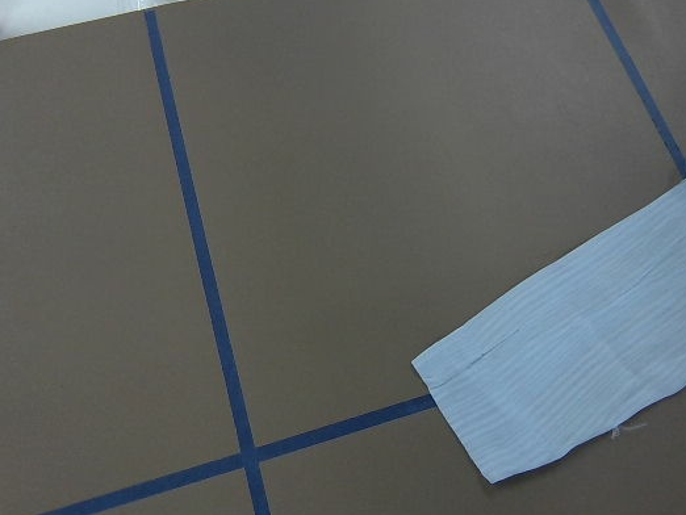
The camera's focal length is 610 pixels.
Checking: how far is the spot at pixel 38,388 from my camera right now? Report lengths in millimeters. 445 millimeters
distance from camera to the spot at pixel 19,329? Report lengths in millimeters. 458 millimeters
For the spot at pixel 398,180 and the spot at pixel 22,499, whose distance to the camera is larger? the spot at pixel 398,180
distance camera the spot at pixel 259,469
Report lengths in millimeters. 429 millimeters
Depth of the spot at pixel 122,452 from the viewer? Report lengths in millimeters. 432 millimeters
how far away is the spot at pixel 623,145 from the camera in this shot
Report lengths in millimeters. 512 millimeters
